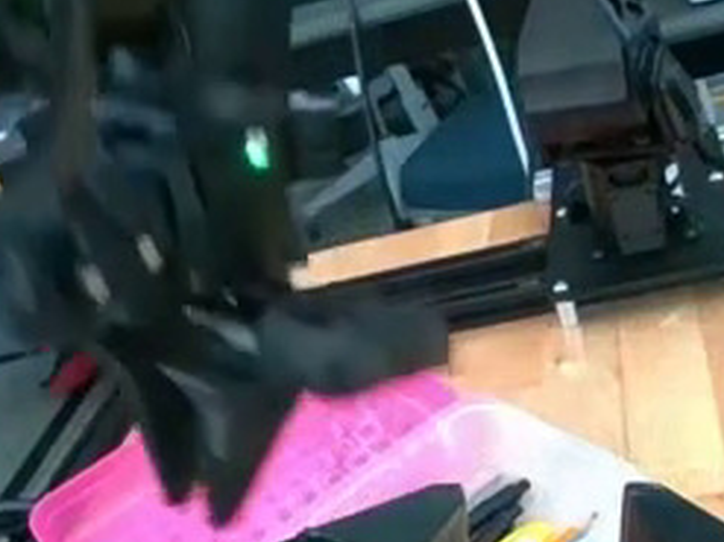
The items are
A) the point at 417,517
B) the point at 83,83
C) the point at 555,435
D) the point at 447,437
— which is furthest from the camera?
the point at 447,437

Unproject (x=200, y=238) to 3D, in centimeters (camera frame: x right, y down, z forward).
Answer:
(-4.7, -0.9, 28.9)

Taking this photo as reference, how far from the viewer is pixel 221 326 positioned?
0.972 ft

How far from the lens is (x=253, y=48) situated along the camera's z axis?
0.939ft

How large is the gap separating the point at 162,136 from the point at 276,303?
6.0 cm

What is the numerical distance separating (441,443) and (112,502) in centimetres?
19.8

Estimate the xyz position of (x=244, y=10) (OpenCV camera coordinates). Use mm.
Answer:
(-32, -73, 281)

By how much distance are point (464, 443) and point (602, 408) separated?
8.3cm

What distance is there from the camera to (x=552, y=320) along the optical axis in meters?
0.597

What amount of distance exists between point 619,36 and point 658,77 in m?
0.039

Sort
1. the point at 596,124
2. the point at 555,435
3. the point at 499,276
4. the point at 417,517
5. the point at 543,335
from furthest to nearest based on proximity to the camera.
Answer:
the point at 499,276 → the point at 543,335 → the point at 596,124 → the point at 555,435 → the point at 417,517

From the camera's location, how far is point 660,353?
52.6 centimetres

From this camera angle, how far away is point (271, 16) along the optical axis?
288mm

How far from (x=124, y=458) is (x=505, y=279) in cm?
26.9

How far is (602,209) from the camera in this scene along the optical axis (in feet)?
1.924

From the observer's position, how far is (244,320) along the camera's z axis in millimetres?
298

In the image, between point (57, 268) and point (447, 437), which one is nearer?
point (57, 268)

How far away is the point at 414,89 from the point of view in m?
2.113

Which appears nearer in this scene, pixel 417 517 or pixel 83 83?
pixel 417 517

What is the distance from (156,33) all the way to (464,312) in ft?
1.285

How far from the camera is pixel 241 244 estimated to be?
0.296 meters

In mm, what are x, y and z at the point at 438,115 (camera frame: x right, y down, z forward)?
(167, -327, 2072)

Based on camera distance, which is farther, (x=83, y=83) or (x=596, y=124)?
(x=596, y=124)
